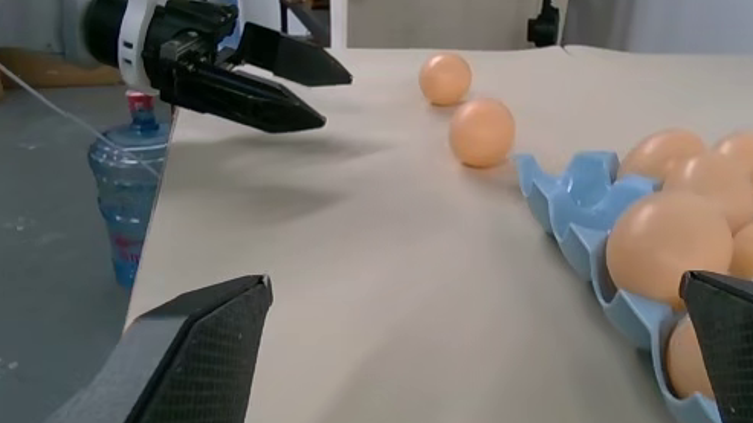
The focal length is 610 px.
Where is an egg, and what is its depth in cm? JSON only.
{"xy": [669, 232], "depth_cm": 20.4}
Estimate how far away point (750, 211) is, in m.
0.257
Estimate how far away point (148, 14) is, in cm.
32.7
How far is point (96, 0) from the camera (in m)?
0.334
